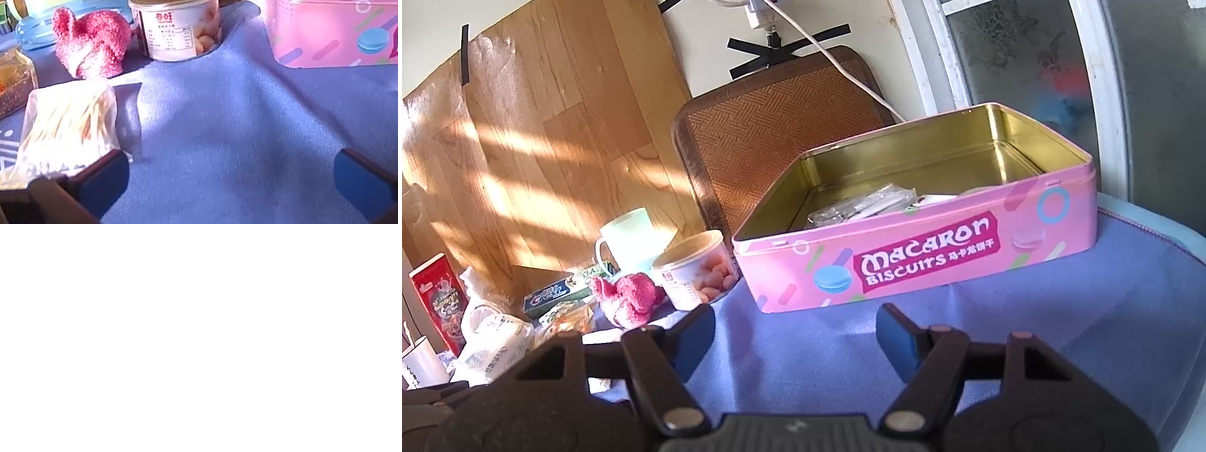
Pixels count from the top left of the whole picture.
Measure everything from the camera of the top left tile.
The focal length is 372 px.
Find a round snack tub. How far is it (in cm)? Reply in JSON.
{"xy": [176, 20], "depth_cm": 31.3}
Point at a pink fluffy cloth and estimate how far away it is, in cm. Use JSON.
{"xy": [91, 42], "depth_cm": 29.1}
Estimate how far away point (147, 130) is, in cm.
25.2
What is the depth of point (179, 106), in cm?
27.5
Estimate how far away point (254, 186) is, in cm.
20.8
